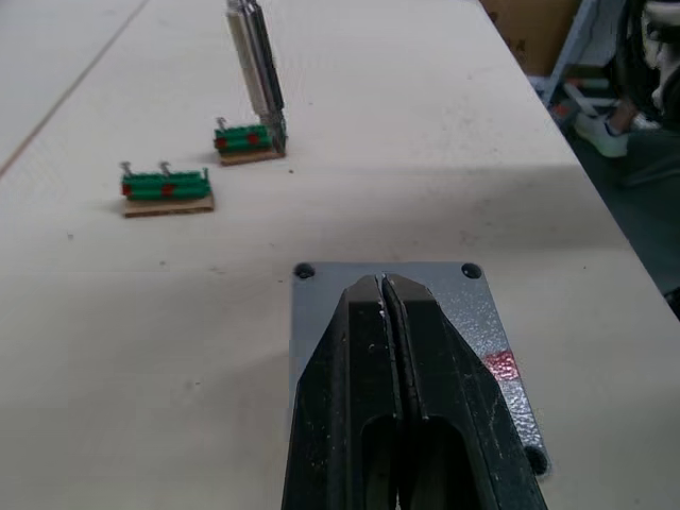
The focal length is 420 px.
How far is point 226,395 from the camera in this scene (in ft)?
0.559

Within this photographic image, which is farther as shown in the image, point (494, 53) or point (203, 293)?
point (494, 53)

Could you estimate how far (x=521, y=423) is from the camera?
0.113m

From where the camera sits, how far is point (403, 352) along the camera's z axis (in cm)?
6.7

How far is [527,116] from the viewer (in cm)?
35.1

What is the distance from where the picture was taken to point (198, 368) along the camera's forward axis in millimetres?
177

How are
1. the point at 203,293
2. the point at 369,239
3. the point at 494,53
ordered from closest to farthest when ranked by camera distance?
the point at 203,293 → the point at 369,239 → the point at 494,53

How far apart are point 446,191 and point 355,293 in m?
0.208

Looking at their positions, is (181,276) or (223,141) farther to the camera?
(223,141)

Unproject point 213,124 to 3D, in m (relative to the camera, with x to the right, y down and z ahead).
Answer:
(-0.091, -0.090, 0.300)

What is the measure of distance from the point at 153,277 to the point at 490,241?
0.186 meters

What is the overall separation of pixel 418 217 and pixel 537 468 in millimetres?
167

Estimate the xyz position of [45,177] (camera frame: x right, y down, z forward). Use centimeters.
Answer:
(-17.8, -4.4, 24.9)

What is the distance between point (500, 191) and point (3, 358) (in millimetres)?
283

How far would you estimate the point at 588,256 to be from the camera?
0.801ft

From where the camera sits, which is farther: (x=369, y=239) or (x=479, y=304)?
(x=369, y=239)

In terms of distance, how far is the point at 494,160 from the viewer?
0.303 meters

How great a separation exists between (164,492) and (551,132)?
35.4cm

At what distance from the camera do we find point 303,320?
0.450 feet

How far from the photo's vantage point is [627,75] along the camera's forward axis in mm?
262

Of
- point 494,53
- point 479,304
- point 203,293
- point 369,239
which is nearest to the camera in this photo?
point 479,304

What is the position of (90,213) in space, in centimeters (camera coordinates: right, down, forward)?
(-14.0, -2.1, 23.3)

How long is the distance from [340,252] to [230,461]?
0.116 m
